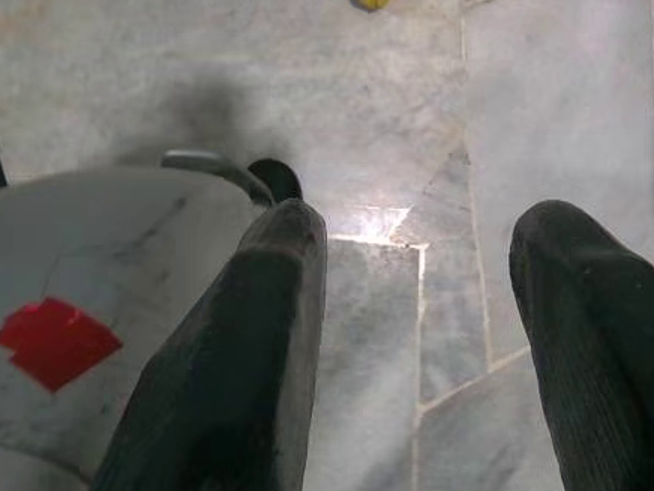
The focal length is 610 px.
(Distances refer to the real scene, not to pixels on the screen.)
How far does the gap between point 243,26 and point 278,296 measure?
0.600 meters

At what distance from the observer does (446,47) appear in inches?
24.42

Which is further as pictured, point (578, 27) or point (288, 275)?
point (578, 27)

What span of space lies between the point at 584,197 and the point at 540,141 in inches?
3.03

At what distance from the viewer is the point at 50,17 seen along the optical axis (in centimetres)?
61.7

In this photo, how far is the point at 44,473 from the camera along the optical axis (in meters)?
0.105

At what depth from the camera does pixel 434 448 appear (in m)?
0.653

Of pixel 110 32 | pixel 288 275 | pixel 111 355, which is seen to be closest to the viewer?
pixel 288 275

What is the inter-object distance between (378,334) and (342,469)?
0.473 feet

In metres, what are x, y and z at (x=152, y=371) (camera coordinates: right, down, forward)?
(-0.018, 0.013, 0.065)

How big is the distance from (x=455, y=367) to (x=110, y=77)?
465mm

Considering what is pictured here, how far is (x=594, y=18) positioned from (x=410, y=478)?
525 millimetres

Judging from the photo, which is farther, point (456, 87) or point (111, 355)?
point (456, 87)

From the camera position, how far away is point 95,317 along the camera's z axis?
127mm

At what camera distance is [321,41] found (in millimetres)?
619

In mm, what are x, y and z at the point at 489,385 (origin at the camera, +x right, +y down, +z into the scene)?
(173, 147, 650)

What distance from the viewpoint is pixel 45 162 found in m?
0.629

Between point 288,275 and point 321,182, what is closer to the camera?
point 288,275

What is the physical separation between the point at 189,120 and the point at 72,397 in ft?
1.783

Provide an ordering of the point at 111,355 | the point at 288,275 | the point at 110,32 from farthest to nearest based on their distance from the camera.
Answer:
1. the point at 110,32
2. the point at 111,355
3. the point at 288,275

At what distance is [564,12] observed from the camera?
2.023 feet

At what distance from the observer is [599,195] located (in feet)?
2.094

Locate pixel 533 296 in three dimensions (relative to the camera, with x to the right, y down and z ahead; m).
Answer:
(0.031, 0.008, 0.091)
